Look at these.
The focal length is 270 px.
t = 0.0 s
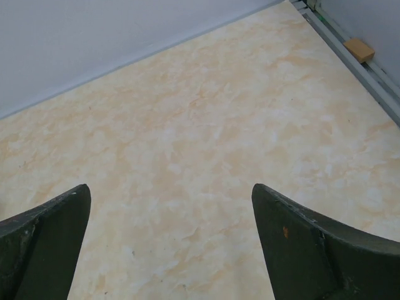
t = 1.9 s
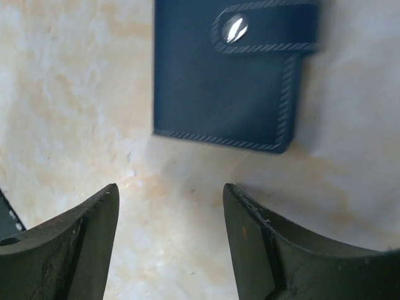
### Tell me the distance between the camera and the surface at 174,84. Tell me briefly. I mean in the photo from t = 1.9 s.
Roughly 14.0 cm from the viewpoint.

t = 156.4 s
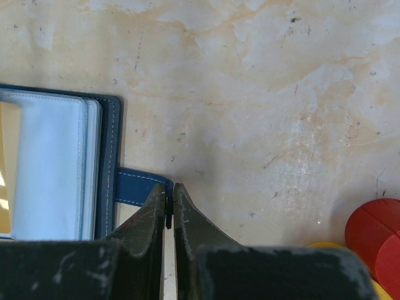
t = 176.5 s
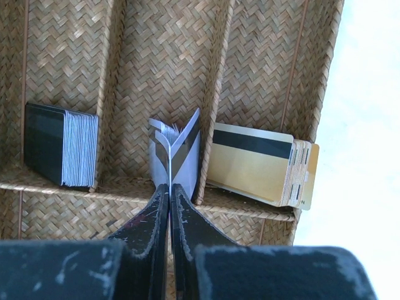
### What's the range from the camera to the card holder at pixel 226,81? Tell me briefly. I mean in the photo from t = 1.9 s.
About 12.6 cm from the camera.

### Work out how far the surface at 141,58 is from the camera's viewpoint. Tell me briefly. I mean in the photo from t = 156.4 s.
14.9 cm or so.

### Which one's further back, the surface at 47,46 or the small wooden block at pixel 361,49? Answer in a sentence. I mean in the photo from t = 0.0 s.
The surface at 47,46 lies farther out.

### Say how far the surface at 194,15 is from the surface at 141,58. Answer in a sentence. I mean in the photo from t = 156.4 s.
It's about 3.7 cm.

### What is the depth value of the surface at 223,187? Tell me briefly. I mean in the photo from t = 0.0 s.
Maybe 37.8 cm.

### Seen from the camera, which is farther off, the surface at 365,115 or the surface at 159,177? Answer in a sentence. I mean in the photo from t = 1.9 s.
It would be the surface at 159,177.

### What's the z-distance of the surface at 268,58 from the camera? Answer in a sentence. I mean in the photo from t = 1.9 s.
It's 11.5 cm away.

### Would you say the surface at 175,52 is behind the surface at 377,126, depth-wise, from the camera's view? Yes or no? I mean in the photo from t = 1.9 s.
yes

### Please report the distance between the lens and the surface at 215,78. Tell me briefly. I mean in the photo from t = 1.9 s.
Estimated at 12.8 cm.

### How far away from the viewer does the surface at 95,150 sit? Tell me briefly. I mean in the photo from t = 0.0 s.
Estimated at 47.7 cm.

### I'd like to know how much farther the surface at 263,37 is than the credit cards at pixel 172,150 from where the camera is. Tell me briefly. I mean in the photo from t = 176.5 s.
Something like 7.3 cm.

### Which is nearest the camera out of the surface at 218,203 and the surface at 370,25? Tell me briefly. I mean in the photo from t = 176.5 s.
The surface at 218,203, I think.

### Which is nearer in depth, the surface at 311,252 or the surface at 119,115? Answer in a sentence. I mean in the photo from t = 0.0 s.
That would be the surface at 311,252.

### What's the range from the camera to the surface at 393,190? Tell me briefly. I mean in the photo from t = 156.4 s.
Depth: 14.7 cm.

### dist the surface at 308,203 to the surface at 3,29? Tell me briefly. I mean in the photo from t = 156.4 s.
About 20.5 cm, straight-line.

